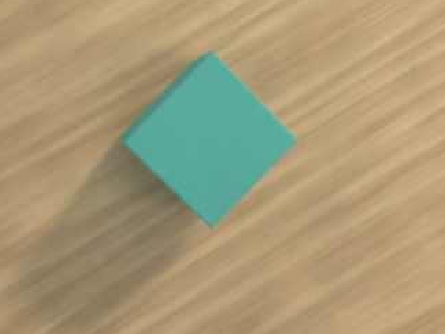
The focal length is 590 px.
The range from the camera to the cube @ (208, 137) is twenty centimetres.
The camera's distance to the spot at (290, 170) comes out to twenty-five centimetres.
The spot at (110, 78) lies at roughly twenty-three centimetres from the camera.
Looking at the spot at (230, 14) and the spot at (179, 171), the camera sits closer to the spot at (179, 171).
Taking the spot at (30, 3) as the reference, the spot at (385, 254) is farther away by four centimetres.
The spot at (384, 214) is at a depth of twenty-six centimetres.
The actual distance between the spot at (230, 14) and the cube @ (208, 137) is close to seven centimetres.
